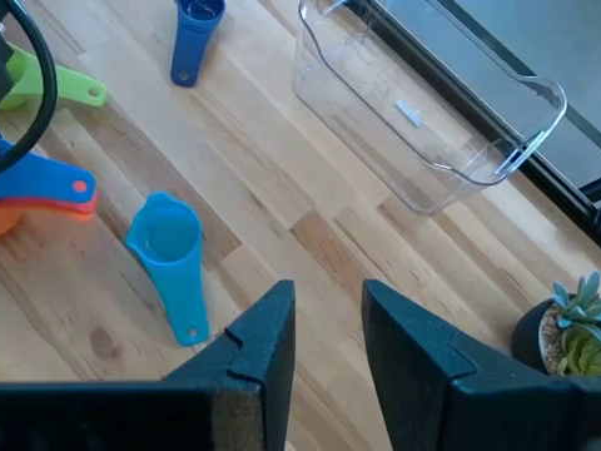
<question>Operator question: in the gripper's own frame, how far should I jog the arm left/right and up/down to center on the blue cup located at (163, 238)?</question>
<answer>Move 0.134m to the left and 0.088m down.</answer>
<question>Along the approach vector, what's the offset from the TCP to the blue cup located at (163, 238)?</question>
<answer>0.257m more.</answer>
